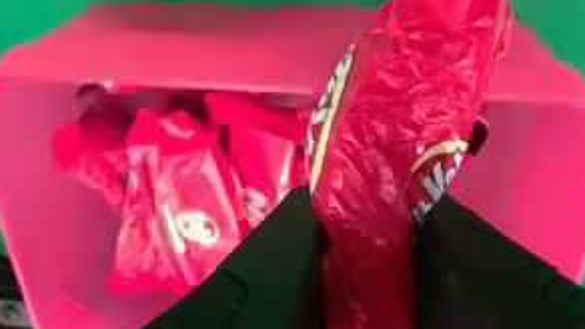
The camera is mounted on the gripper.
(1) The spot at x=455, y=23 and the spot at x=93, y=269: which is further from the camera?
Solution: The spot at x=93, y=269.
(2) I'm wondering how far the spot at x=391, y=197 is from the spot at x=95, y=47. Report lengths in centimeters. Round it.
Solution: Around 14 centimeters.
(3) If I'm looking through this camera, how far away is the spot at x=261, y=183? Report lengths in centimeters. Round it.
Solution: Around 22 centimeters.
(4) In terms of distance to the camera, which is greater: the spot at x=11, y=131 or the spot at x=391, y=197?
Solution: The spot at x=11, y=131.
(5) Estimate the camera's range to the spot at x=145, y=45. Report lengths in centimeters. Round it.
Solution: Around 20 centimeters.
